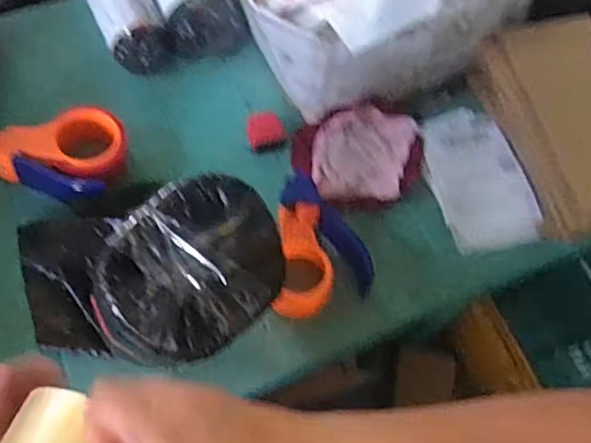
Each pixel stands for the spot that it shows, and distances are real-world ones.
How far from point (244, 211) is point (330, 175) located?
11.62 inches

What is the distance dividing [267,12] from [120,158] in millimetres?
243

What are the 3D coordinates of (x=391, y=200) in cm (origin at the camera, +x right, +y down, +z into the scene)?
(10.8, -2.5, 71.4)

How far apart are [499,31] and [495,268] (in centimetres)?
29.3

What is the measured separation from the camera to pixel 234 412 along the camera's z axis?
275 millimetres

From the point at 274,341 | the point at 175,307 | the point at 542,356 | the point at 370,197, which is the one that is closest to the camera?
the point at 175,307

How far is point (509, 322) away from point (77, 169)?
808 mm

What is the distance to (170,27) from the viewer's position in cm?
75.2

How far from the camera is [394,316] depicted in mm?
665

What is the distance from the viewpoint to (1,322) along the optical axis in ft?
1.950

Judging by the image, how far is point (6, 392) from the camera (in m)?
0.426

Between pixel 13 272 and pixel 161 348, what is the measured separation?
0.316 m

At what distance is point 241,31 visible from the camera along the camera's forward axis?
76.8 cm

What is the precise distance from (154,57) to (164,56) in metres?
0.019

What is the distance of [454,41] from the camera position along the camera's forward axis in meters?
0.720

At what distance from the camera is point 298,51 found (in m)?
0.676

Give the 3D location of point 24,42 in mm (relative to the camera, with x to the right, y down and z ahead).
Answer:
(-368, -243, 740)

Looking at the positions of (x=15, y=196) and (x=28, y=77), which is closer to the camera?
(x=15, y=196)

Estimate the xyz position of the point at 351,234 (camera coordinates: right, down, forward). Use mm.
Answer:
(57, 14, 657)

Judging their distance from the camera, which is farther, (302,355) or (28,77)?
(28,77)

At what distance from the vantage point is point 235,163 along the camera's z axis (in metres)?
0.767

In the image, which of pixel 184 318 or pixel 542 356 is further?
pixel 542 356

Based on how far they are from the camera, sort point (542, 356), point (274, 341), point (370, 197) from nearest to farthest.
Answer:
point (274, 341) → point (370, 197) → point (542, 356)
